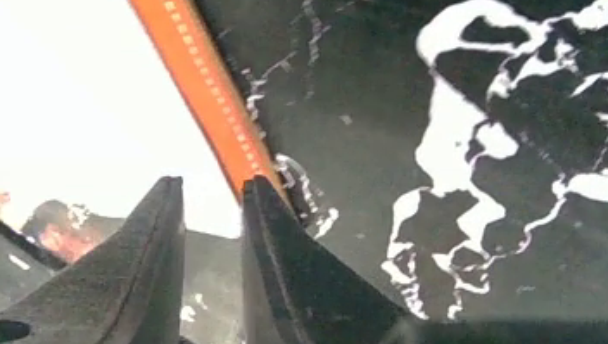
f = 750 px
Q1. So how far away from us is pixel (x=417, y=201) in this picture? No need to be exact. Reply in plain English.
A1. The camera sees pixel (x=417, y=201) at a depth of 17 centimeters.

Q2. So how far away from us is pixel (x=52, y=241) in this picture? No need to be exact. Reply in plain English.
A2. The camera sees pixel (x=52, y=241) at a depth of 30 centimeters.

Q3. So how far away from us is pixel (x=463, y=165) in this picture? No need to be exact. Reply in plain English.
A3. The camera sees pixel (x=463, y=165) at a depth of 15 centimeters.

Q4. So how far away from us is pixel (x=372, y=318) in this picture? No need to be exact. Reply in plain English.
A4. The camera sees pixel (x=372, y=318) at a depth of 8 centimeters.

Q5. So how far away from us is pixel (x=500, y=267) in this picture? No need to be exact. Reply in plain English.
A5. The camera sees pixel (x=500, y=267) at a depth of 17 centimeters.

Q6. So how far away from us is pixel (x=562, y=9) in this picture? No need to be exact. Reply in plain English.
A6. The camera sees pixel (x=562, y=9) at a depth of 11 centimeters.

